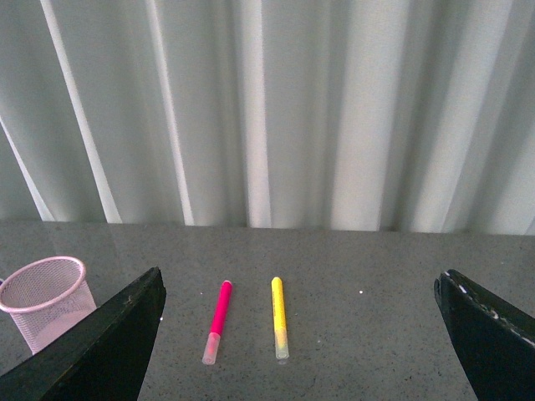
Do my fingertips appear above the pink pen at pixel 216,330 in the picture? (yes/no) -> yes
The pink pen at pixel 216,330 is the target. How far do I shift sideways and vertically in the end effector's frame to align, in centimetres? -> 7.6cm left, 28.6cm down
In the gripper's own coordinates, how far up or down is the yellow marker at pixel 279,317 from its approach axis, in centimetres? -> 28.5cm down
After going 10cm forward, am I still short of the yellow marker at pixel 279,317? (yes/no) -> yes
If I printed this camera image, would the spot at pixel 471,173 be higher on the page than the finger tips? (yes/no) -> yes
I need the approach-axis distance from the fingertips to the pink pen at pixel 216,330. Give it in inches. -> about 8.4in
